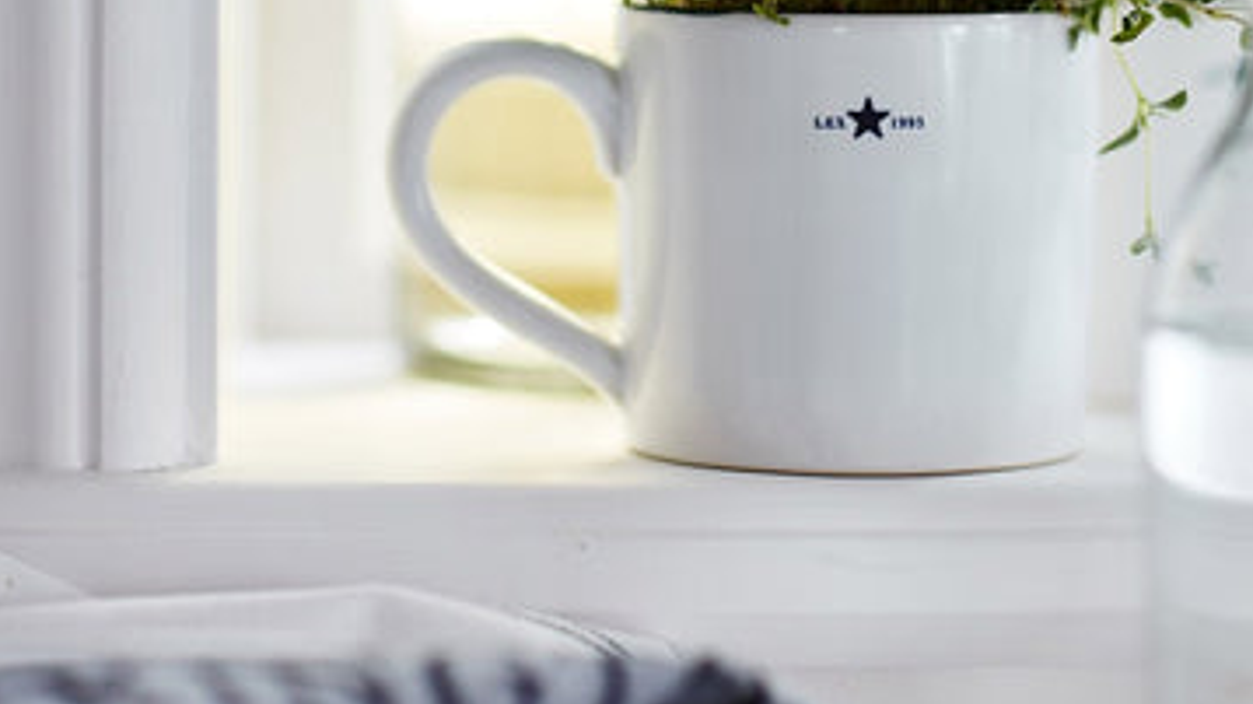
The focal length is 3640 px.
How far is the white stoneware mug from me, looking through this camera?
roughly 621 mm
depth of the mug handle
roughly 659 mm
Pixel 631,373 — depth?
roughly 654 mm
